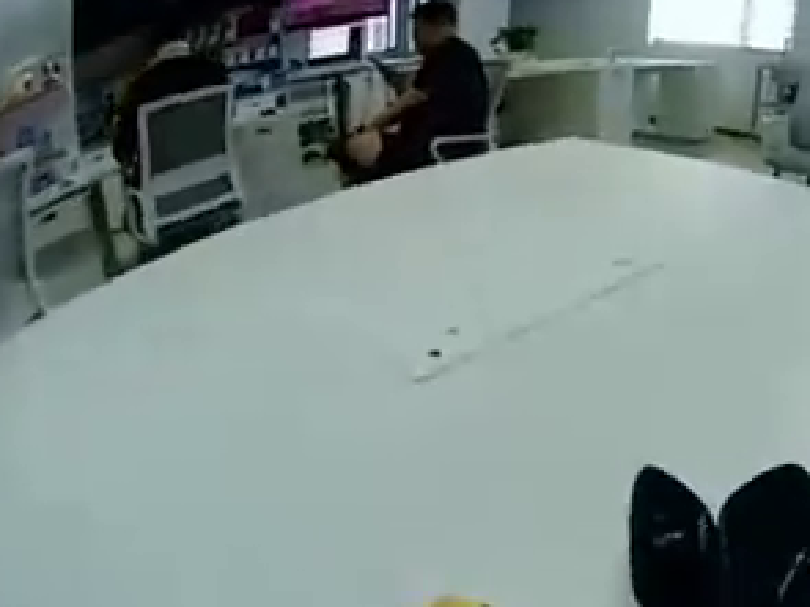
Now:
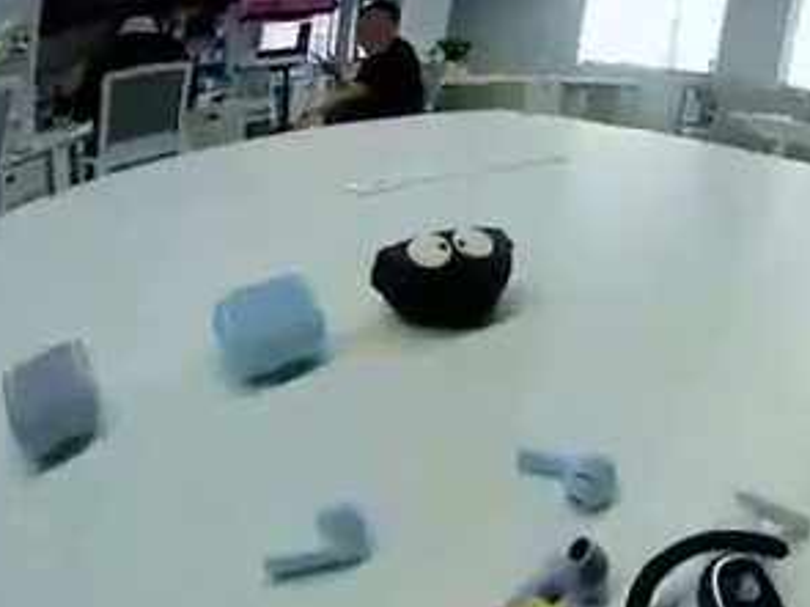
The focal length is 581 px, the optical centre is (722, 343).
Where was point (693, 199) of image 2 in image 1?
out of view
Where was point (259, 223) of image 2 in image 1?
[304, 455]
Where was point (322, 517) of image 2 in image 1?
out of view
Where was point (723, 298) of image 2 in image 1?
out of view
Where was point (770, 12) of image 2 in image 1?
out of view
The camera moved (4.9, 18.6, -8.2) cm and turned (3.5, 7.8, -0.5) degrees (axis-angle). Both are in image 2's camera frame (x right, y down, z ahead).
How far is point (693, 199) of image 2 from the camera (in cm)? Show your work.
Same point in image 1: out of view, so can't triangulate
Estimated depth ≈ 57.3 cm
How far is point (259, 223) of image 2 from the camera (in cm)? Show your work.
Same point in image 1: (304, 455)
Lens distortion: too large to triangulate
Estimated depth ≈ 34.7 cm
